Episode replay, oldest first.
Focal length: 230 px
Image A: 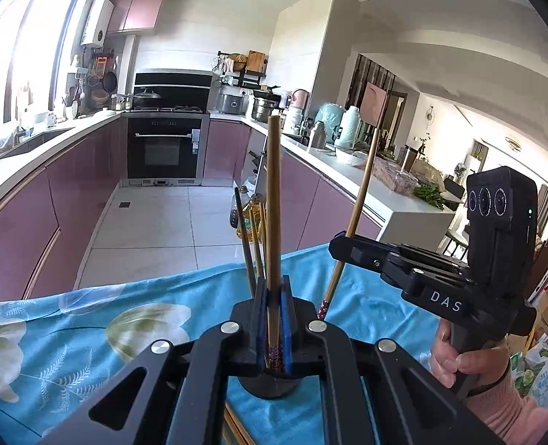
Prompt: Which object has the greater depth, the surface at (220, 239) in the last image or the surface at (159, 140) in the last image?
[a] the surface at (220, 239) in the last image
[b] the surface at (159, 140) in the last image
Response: [b]

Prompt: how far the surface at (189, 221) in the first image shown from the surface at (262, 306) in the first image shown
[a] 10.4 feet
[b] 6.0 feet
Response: [b]

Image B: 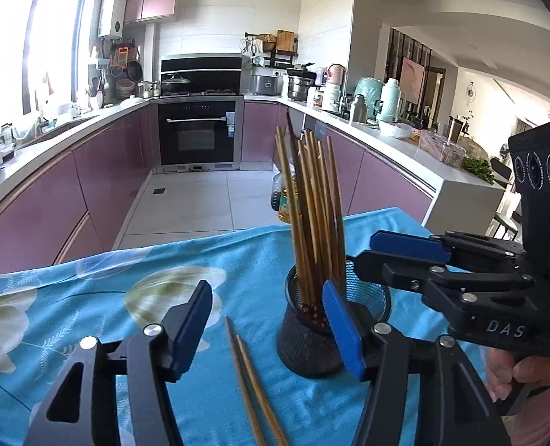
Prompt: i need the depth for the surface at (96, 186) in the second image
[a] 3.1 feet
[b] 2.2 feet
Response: [a]

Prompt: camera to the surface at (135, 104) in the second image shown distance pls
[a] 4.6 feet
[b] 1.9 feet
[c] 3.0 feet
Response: [a]

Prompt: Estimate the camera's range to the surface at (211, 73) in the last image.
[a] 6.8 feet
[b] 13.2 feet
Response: [a]

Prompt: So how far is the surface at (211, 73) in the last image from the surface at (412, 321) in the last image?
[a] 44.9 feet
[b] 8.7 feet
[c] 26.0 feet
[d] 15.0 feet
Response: [b]

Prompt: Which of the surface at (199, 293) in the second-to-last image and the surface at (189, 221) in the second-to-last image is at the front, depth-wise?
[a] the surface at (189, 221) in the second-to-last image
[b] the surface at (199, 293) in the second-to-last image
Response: [b]

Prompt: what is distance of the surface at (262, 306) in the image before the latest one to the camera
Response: 0.3 feet

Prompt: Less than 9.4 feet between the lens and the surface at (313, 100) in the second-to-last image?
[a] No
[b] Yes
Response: [b]

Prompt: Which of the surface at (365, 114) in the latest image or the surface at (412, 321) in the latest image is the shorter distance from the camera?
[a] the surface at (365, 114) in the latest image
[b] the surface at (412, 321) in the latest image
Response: [b]

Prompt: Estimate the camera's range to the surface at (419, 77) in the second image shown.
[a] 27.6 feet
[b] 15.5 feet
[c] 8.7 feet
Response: [c]

